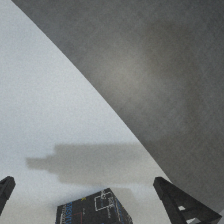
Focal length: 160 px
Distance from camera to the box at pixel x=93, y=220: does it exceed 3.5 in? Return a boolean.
true

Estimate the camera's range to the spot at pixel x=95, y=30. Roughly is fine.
4 in

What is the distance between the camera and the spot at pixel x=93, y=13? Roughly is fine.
4 in

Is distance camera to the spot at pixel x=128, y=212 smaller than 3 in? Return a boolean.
false

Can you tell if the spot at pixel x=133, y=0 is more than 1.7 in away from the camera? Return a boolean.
true

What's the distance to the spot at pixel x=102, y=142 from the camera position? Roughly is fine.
5 in

